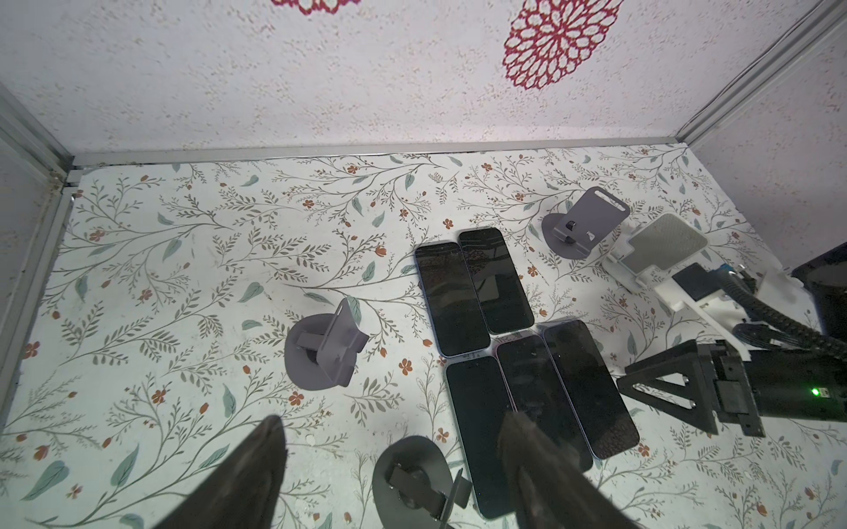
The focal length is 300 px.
Q1. How much approach distance remains between the fingertips and the black phone at (460, 329) (m)?
A1. 0.241

Q2. How far does the dark phone at (610, 430) lie from the point of view of this shot (m)?
A2. 0.354

Q3. Forward gap along the approach axis between gripper tips and the padded stand at (324, 342) (m)?
A3. 0.135

Q4. Tell me if the black phone at (460, 329) is further right than the fingers. True or false?
A4. True.

Q5. What lateral correction lines the TCP up with the padded stand at (324, 342) (m)? Use signs: + is left.
A5. 0.059

